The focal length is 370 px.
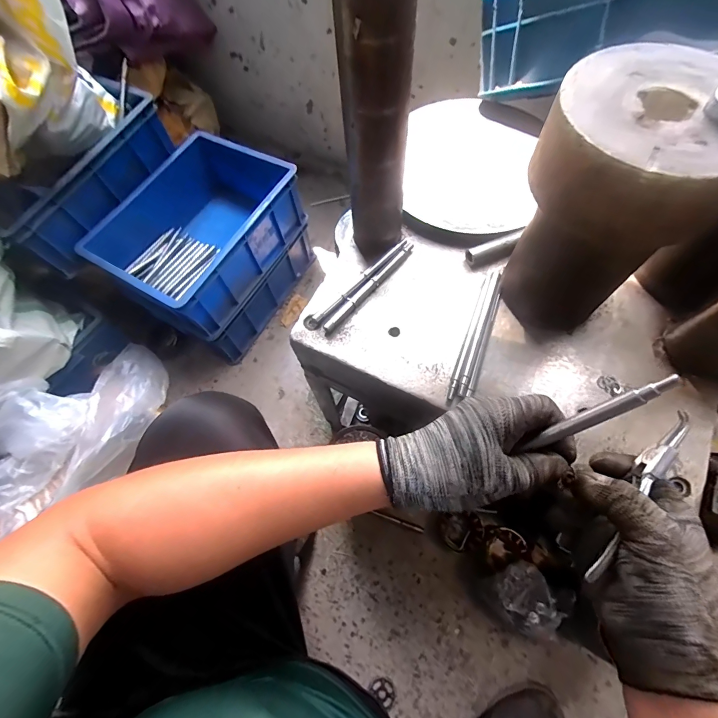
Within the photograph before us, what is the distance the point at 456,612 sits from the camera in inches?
27.28

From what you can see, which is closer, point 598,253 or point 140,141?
point 598,253

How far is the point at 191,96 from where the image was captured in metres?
1.056

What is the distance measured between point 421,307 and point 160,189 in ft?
2.368

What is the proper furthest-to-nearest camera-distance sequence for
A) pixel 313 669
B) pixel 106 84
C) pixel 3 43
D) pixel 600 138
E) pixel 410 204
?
pixel 106 84, pixel 3 43, pixel 410 204, pixel 313 669, pixel 600 138

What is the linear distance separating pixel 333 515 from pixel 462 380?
19.7 centimetres

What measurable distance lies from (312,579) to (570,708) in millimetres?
488

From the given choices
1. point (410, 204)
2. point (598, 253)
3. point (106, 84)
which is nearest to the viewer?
point (598, 253)

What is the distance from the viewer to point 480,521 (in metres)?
0.724

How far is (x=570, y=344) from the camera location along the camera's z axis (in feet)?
1.399

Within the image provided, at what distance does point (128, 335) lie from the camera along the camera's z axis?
0.912 metres

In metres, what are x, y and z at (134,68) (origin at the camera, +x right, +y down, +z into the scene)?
(-0.501, -0.648, 0.823)

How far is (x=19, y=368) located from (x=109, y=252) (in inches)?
11.50

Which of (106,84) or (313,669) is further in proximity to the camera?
(106,84)

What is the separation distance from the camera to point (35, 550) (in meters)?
0.254

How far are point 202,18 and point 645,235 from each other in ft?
3.900

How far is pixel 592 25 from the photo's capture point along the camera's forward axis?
443 millimetres

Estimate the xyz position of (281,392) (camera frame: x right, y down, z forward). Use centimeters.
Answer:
(-18.6, 8.0, 88.9)

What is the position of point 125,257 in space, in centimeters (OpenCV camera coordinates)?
(-53.1, -23.1, 84.0)

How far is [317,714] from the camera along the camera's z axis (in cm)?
33.1

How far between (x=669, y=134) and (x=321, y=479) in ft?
1.136

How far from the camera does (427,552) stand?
731 mm

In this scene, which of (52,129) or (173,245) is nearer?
(52,129)
